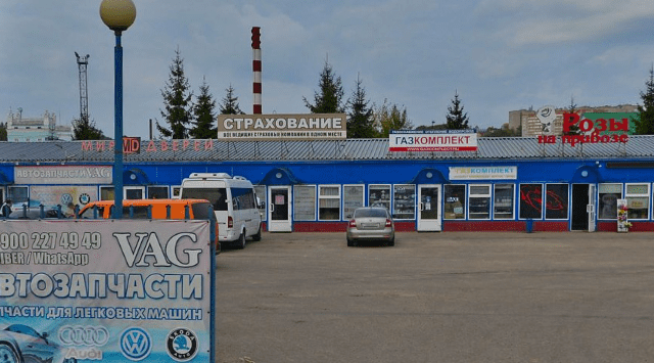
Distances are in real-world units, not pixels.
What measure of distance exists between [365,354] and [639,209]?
24.5 metres

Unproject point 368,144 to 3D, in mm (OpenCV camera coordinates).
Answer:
(2097, -1862, 33664)

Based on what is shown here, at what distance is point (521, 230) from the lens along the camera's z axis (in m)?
29.7

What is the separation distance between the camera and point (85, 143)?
109ft

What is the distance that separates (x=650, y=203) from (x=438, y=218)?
9247 millimetres

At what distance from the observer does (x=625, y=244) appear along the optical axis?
939 inches

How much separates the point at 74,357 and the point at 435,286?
892cm

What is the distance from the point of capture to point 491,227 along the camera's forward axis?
2982cm

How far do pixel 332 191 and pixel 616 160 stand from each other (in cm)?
1248

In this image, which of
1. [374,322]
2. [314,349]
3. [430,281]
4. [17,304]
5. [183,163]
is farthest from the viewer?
[183,163]

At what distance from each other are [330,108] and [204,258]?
49.6 m

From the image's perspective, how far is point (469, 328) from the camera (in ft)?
33.4

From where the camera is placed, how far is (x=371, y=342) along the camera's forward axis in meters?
9.40

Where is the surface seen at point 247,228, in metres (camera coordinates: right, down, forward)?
(-2.86, 1.70, 24.36)

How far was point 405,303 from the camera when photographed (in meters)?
12.3

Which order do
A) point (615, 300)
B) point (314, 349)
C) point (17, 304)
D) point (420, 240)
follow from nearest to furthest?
point (17, 304)
point (314, 349)
point (615, 300)
point (420, 240)

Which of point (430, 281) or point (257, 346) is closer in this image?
point (257, 346)

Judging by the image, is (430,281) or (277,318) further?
(430,281)

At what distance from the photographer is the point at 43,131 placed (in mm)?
73282

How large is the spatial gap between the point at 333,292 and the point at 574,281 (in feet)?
18.4

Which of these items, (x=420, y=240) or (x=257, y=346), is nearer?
(x=257, y=346)

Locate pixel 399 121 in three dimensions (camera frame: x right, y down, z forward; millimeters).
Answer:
(7307, -6111, 67483)

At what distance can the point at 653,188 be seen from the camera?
29216mm
